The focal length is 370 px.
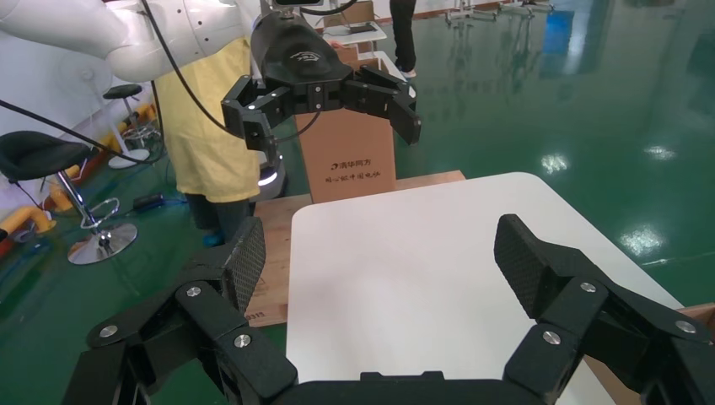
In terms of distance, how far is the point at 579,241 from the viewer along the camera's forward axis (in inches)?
25.96

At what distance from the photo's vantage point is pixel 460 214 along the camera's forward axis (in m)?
0.752

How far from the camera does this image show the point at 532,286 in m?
0.121

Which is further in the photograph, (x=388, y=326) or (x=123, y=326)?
(x=388, y=326)

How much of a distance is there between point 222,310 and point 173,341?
17 mm

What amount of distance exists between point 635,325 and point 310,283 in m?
0.547

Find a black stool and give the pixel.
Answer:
(29, 152)

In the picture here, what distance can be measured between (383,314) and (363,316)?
30 millimetres

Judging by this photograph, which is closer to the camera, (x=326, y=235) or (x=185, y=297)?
(x=185, y=297)

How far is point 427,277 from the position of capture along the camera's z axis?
614 millimetres

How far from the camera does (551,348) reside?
0.076 meters

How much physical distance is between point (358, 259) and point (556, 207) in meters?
0.425

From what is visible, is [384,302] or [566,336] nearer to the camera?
[566,336]

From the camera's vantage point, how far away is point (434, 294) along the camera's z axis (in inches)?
22.94

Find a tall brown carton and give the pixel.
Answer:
(350, 161)

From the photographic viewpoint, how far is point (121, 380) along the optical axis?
75mm

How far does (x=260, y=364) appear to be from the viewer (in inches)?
2.95

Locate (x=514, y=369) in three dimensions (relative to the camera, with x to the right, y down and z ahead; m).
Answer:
(0.031, 0.032, 0.072)

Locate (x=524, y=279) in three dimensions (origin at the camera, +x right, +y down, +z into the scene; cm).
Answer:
(5.7, 2.5, 12.6)
